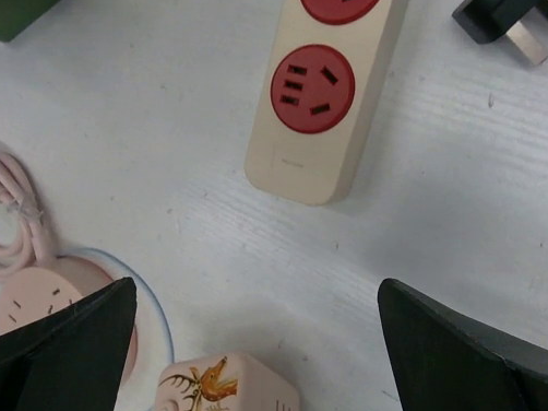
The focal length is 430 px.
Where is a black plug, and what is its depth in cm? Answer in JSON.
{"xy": [490, 14], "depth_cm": 15.1}
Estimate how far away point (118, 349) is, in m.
0.132
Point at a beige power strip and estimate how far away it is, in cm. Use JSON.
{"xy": [343, 14], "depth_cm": 17.0}
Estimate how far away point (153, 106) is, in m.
0.248
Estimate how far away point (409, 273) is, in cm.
20.6
